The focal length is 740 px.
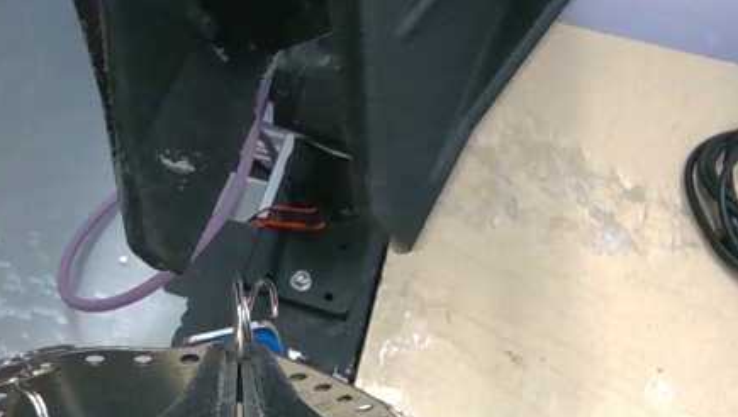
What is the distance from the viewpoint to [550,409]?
0.465m

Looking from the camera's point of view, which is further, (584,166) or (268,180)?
(584,166)

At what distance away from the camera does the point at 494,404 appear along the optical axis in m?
0.460

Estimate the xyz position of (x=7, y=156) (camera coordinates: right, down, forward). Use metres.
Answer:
(-0.260, -0.037, 0.496)

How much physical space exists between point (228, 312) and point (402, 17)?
0.356 m

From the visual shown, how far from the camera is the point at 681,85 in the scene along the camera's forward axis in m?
0.666

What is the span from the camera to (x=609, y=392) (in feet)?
1.571

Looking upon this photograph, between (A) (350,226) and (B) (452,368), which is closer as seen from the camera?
(B) (452,368)

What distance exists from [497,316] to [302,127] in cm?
18.3

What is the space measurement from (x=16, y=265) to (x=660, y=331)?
420mm

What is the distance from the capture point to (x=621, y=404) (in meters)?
0.475

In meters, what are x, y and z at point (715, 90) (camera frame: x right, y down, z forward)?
(0.286, -0.100, 0.668)

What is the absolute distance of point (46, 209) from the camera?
0.476 meters

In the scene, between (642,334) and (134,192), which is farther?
(642,334)

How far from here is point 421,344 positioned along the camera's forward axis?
0.475m

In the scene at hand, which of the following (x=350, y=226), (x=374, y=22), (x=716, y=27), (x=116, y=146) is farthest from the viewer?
(x=716, y=27)

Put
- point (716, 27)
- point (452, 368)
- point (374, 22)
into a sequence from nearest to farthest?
point (374, 22)
point (452, 368)
point (716, 27)

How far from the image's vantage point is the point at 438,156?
133 mm

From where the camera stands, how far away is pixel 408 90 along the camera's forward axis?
12.8 centimetres

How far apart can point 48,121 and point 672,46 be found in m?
0.548

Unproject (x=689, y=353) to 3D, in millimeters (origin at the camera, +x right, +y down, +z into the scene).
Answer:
(200, 92, 506)

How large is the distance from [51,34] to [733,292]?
21.45 inches

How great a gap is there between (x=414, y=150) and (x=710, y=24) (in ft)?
2.120
